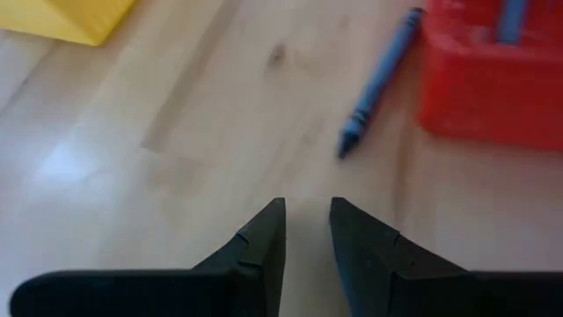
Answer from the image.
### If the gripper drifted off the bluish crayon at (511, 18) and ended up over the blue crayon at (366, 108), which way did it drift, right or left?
left

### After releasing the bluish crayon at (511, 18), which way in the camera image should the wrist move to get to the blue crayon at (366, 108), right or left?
left

